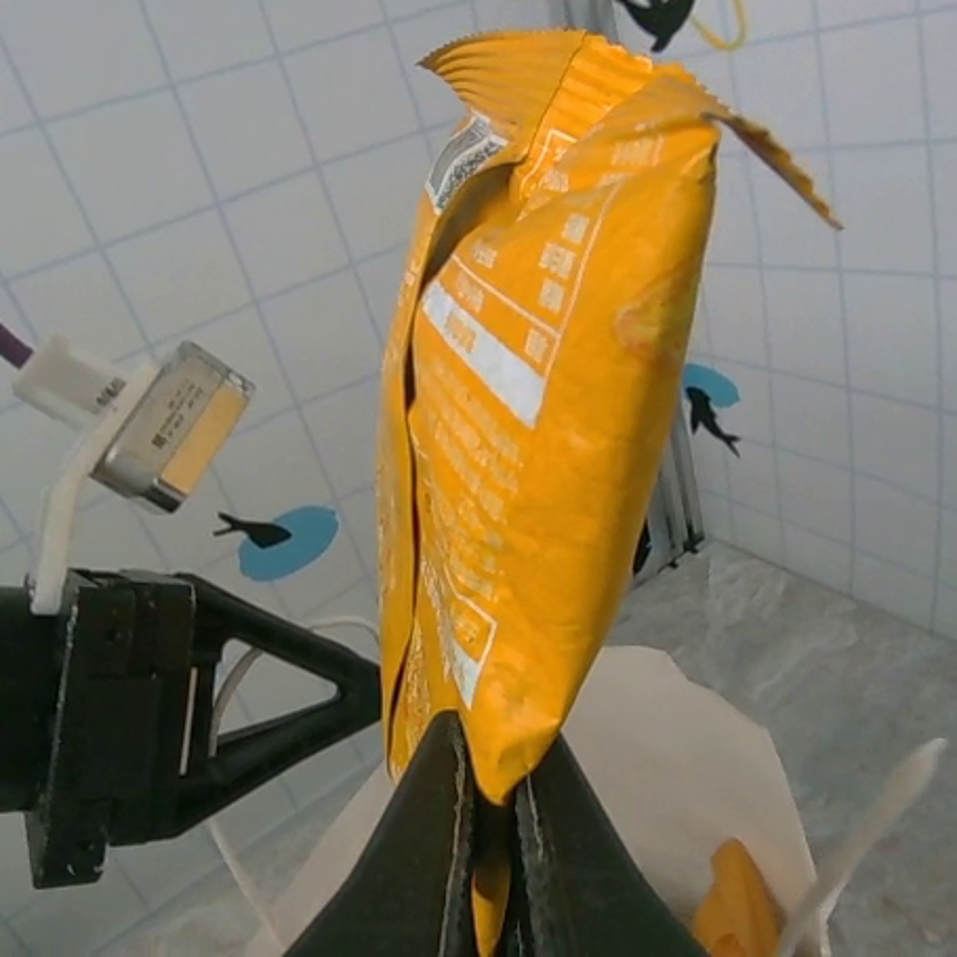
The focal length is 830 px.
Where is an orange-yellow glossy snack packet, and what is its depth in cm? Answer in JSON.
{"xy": [566, 200], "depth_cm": 7.6}
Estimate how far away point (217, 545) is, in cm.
61.4
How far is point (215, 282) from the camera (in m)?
0.564
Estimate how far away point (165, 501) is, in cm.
22.0
